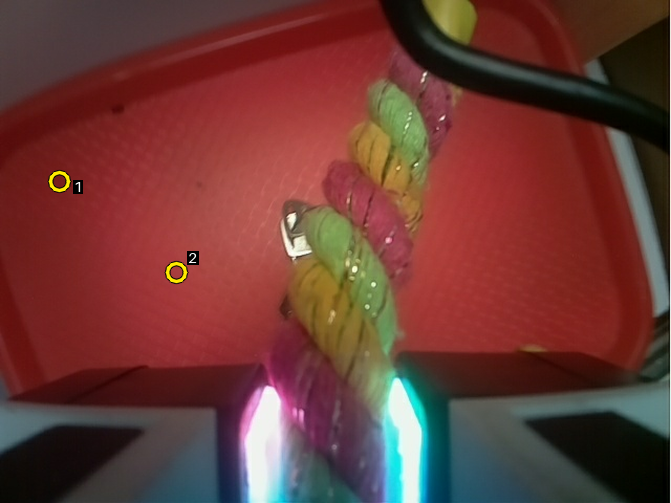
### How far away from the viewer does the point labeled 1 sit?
197 mm

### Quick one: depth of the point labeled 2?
205 mm

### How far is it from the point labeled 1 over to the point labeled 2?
90 mm

